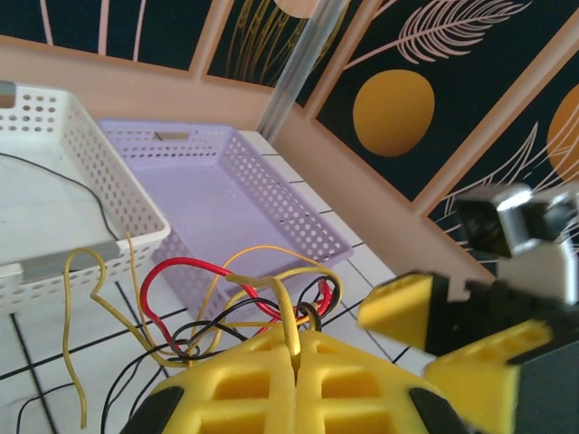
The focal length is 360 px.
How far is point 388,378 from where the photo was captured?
0.067 metres

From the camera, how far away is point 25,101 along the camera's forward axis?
465mm

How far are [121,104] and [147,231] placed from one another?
1.130 ft

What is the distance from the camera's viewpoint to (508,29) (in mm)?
594

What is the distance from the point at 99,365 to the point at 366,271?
473mm

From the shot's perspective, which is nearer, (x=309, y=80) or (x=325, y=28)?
(x=325, y=28)

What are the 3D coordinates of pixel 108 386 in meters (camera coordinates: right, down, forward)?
(-0.165, 0.154, 0.326)

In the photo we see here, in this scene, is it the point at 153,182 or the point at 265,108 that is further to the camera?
the point at 265,108

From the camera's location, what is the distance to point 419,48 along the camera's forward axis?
0.689 meters

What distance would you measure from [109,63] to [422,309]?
59.6 cm

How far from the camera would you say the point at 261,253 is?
56.4cm

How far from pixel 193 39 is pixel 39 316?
1.718 feet

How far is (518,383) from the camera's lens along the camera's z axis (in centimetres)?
15.0

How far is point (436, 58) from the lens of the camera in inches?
26.50

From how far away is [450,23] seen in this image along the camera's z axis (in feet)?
2.126

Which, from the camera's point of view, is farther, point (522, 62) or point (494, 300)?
point (522, 62)

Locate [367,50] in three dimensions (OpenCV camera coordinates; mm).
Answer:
(170, -359, 756)
